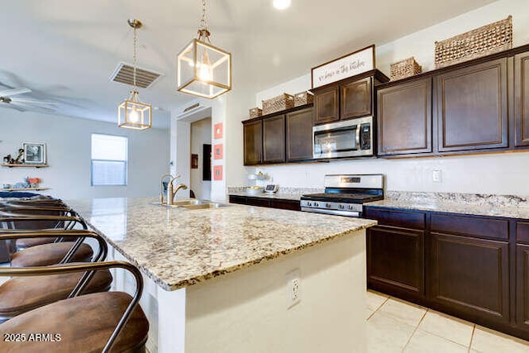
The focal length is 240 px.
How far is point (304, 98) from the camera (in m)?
3.514
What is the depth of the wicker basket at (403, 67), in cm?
250.8
